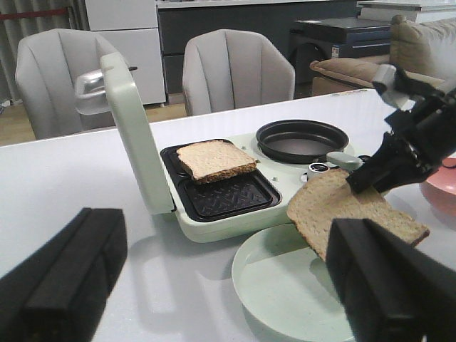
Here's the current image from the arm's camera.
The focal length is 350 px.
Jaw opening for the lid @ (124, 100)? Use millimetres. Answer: Looks like 31 millimetres.
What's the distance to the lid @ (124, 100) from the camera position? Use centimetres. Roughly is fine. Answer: The lid @ (124, 100) sits about 35 centimetres away.
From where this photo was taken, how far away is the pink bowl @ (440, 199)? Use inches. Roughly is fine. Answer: Maybe 20 inches.
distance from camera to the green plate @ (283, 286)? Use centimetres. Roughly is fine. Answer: It's roughly 42 centimetres from the lens.
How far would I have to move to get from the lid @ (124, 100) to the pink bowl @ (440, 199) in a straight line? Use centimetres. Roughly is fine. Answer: Approximately 45 centimetres.
